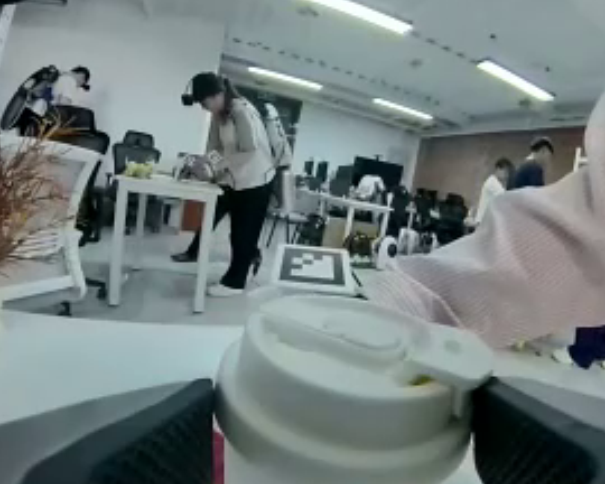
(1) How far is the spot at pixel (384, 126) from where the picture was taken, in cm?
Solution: 556.5 centimetres
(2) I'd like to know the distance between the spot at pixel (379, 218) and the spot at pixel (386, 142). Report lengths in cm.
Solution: 184.0 centimetres
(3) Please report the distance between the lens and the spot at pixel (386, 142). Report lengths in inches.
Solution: 221.9 inches
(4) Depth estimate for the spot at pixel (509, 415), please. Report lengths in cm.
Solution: 6.5 centimetres
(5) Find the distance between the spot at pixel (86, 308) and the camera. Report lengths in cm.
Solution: 184.8 centimetres
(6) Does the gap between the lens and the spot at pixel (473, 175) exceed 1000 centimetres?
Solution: No
